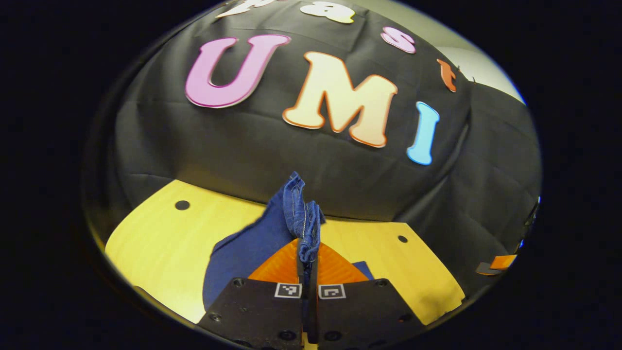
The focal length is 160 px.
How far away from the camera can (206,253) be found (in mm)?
272

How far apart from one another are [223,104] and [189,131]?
16.4cm

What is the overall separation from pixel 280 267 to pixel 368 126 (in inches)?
17.84

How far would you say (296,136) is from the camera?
41.6cm

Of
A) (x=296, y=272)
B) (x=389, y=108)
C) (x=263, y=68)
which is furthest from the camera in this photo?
(x=389, y=108)

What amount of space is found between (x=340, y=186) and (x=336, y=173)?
0.192 feet

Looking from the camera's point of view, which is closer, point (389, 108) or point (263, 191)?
point (389, 108)

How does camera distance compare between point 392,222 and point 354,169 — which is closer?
point 354,169

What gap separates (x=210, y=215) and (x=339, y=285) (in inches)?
18.63

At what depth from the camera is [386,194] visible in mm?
546

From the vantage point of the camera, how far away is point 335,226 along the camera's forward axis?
1.758 feet

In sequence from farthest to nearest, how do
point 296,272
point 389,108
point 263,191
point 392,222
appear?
point 392,222, point 263,191, point 389,108, point 296,272

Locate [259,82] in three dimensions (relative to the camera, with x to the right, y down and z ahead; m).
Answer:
(-0.140, -0.295, 0.330)

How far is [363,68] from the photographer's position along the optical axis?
330 millimetres

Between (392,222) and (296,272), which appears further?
(392,222)

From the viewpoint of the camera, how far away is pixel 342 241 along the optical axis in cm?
46.6

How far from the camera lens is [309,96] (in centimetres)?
36.5

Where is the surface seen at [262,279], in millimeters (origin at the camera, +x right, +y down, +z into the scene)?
(-29, 69, 71)

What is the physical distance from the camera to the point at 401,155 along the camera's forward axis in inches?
18.52

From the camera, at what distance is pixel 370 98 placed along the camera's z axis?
1.236ft

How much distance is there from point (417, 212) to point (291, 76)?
0.817m

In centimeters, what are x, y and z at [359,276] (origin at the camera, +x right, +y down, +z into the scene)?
(3.0, 7.0, 7.5)

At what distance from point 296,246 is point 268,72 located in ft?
1.482
